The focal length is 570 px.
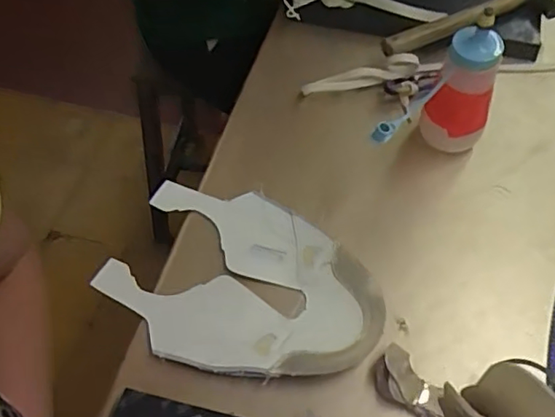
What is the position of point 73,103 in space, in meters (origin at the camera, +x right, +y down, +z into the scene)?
(-0.539, -0.278, 1.516)

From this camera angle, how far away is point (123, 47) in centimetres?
95.5

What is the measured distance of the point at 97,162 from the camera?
1.45m

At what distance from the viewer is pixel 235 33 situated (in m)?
0.81

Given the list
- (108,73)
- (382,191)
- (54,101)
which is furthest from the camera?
(54,101)

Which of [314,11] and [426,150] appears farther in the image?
[314,11]

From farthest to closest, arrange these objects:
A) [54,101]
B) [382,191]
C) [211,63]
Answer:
[54,101] → [211,63] → [382,191]

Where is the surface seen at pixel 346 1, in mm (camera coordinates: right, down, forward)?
(83, -250, 695)

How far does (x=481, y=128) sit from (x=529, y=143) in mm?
64

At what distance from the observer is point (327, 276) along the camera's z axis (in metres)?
0.53

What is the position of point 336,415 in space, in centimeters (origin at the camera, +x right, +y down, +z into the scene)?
(4.8, 16.8, 46.7)

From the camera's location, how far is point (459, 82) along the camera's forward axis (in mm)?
535

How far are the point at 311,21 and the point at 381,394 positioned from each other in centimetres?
45.0

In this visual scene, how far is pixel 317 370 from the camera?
0.47 metres

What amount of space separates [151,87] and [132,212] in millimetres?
441

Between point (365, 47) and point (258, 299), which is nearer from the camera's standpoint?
point (258, 299)

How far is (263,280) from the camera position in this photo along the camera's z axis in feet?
1.74

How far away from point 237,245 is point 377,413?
0.20 meters

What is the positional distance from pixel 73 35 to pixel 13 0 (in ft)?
0.52

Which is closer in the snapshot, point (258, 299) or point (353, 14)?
point (258, 299)

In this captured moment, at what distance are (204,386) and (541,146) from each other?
1.365 ft

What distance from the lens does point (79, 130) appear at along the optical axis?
1.50 meters

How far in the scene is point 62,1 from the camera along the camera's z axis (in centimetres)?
97.5
